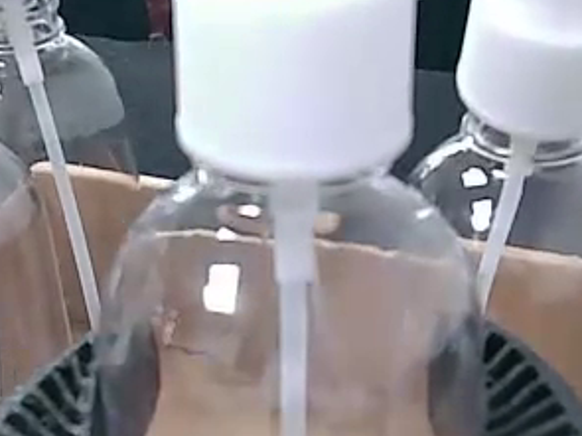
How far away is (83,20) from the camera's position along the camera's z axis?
947 millimetres

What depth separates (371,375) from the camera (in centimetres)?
10.1

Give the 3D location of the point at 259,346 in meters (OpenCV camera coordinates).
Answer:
(-0.004, 0.014, 0.099)

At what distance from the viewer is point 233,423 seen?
103mm

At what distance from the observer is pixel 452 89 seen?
36.8cm

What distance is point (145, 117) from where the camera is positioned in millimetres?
356

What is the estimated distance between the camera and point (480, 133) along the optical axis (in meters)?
0.147

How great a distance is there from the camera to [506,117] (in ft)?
0.455

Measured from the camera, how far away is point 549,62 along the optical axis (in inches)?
5.14

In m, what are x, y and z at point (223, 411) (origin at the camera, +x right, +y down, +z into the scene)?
(-0.008, 0.022, 0.103)

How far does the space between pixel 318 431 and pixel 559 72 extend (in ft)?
0.215

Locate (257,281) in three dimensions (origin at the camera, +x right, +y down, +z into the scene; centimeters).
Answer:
(-0.4, 0.7, 9.7)

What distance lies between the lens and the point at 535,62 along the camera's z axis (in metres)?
0.131
